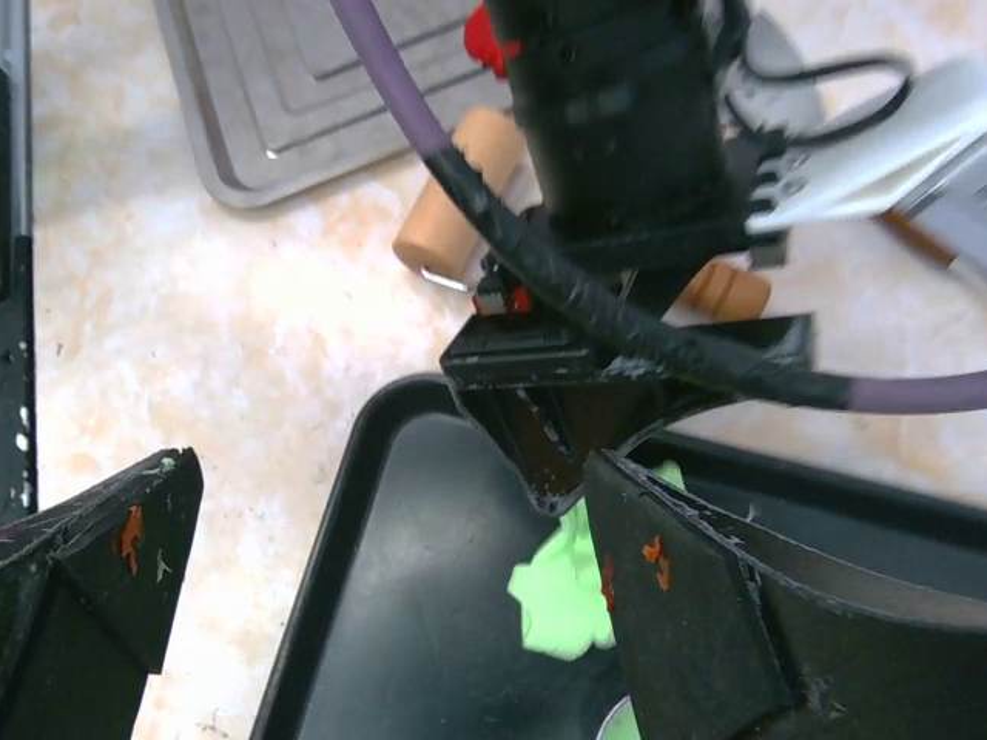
Query: How far do I need to slide sideways to line up with the black tray at column 406, row 666?
Result: 5 mm to the right
Query: Tell me the along-axis distance from the gripper's tips to the black tray at column 406, row 666.
Result: 19 mm
